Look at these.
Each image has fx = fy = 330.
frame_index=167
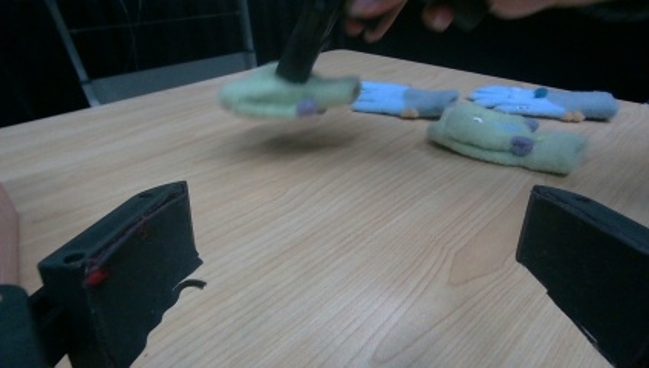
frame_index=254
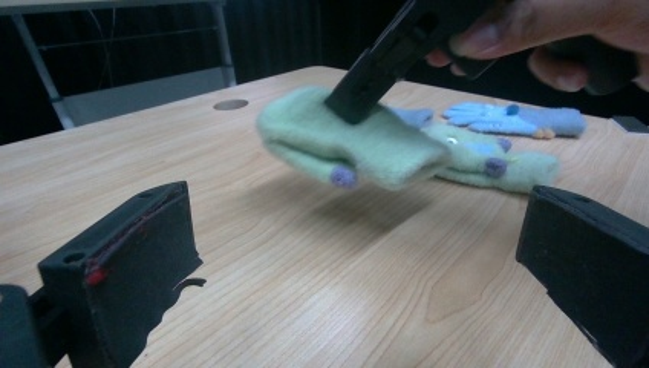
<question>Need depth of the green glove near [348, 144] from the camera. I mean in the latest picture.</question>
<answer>Maybe 192 mm.</answer>
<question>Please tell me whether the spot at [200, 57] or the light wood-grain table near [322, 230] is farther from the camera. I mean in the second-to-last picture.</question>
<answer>The spot at [200, 57] is deeper.</answer>
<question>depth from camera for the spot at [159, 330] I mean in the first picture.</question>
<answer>The spot at [159, 330] sits about 154 mm away.</answer>
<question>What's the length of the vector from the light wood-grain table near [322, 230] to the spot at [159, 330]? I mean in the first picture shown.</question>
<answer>Estimated: 102 mm.</answer>
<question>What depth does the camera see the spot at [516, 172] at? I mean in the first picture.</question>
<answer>It's roughly 259 mm from the lens.</answer>
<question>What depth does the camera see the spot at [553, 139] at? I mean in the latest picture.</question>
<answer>Depth: 337 mm.</answer>
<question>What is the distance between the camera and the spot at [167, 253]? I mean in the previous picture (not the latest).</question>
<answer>About 78 mm from the camera.</answer>
